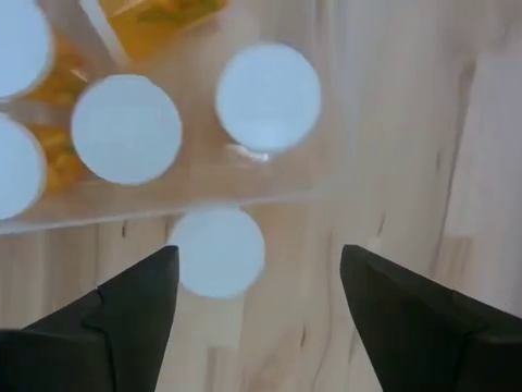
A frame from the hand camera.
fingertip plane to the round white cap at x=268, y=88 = 2.4 inches.
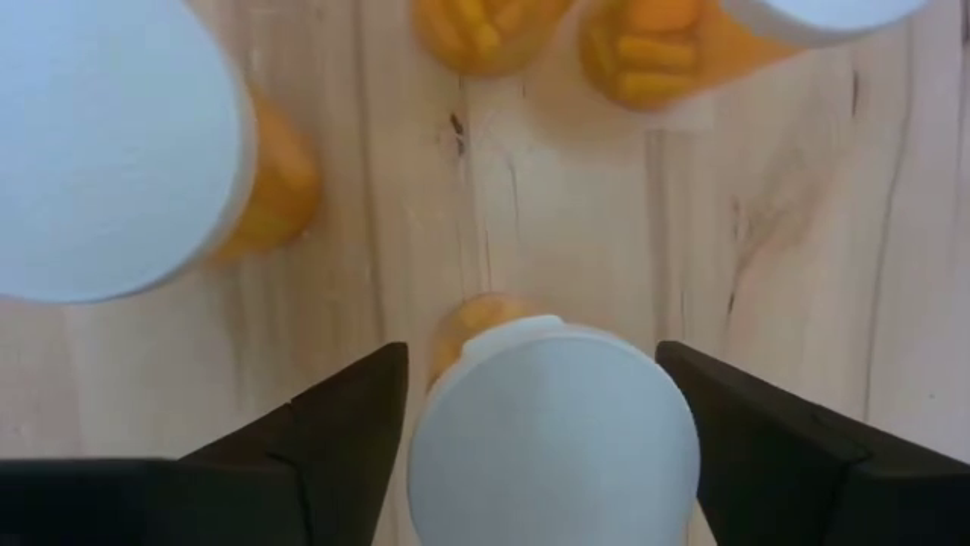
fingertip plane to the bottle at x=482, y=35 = 1.3 inches.
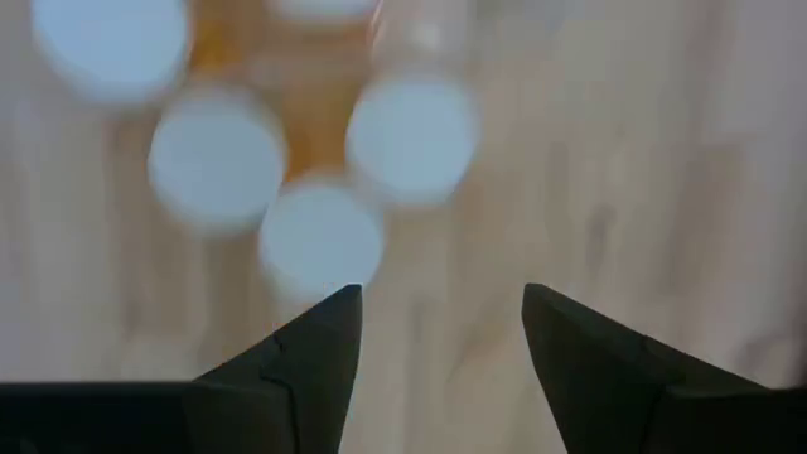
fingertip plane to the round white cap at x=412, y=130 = 2.0 inches.
